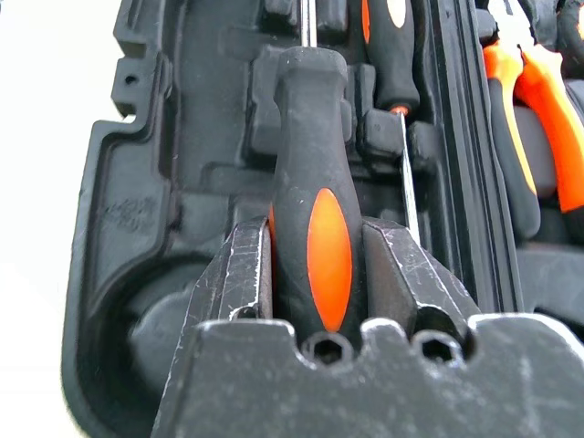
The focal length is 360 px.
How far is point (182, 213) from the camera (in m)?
0.13
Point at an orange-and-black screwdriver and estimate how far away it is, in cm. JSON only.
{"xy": [315, 213], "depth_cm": 8.4}
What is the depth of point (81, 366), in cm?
10.2
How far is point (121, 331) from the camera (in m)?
0.12
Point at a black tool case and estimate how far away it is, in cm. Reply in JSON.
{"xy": [175, 175], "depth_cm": 13.7}
